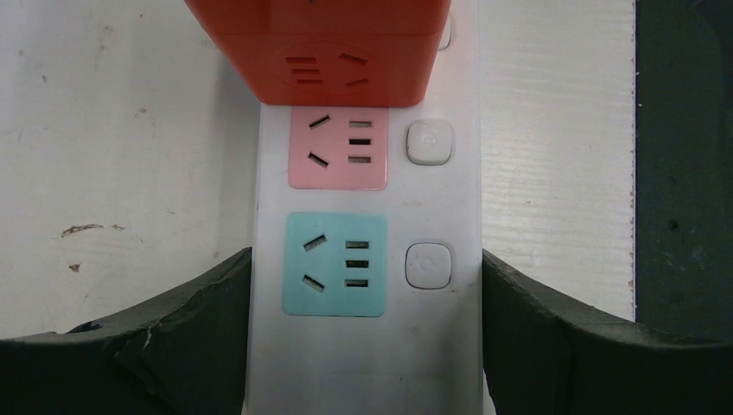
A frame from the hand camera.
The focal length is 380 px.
Do we move right or left to line up with the pink outlet at <337, 162>?
Left.
how far to the red-orange cube adapter from the fingertips
I need it in centimetres.
Approx. 8.0 centimeters.
Estimate the camera's range to the teal outlet at <334, 283>. I need it in centimetres.
Approx. 12.2 centimeters.
How much distance separates the camera from the pink outlet at <337, 162>, in centimetres?
Approx. 12.7 centimeters.
What's the left-right separation from the fingertips to the teal outlet at <334, 283>, in centimetres?
Left 1.0 centimeters.
